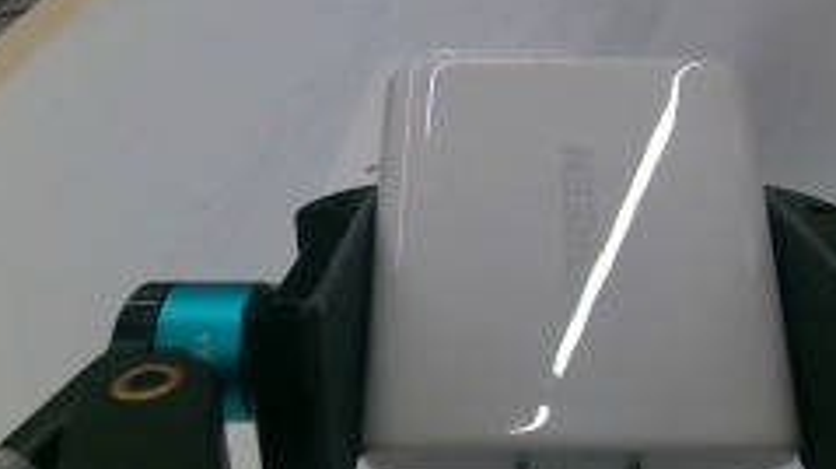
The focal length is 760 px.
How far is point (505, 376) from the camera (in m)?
0.09
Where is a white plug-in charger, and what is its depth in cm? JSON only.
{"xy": [582, 362], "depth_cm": 8.8}
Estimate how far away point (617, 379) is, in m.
0.09
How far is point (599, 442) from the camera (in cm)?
8.5
